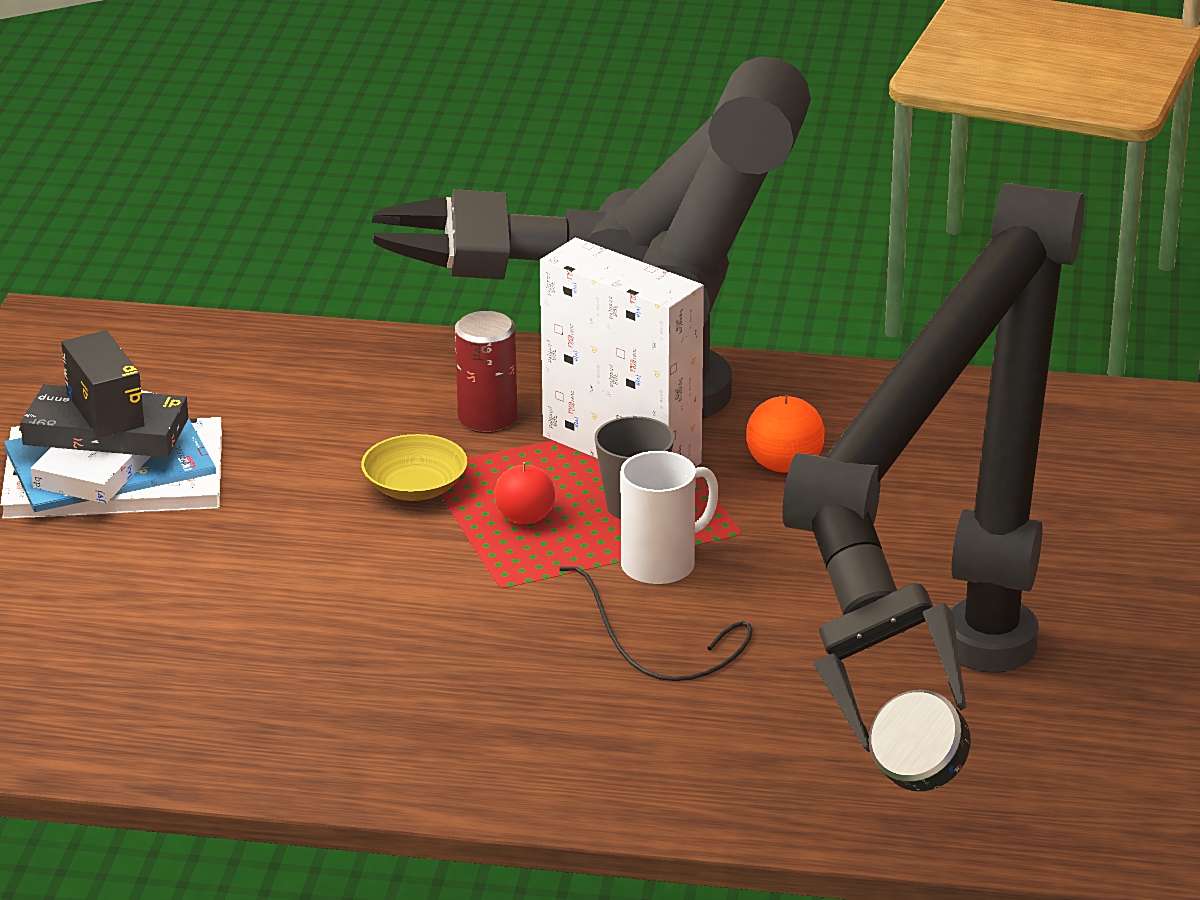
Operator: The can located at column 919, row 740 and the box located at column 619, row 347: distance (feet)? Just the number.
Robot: 2.5
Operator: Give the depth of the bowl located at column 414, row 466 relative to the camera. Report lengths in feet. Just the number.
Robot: 11.7
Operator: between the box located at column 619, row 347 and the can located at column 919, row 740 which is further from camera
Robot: box
